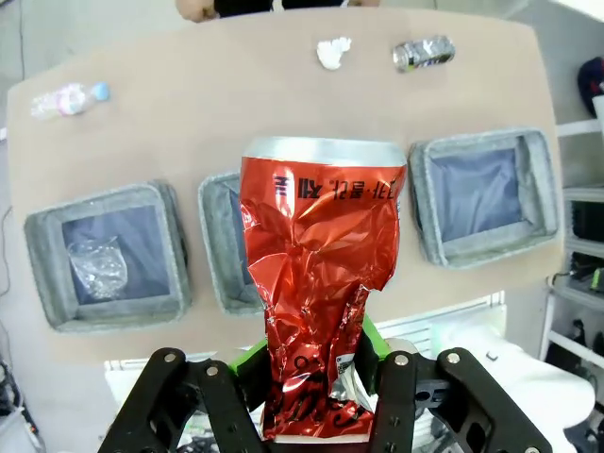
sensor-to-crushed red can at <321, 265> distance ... 9.5 cm
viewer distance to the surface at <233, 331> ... 59.9 cm
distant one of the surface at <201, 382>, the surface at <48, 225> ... the surface at <48, 225>
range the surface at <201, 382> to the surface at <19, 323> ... 212.5 cm
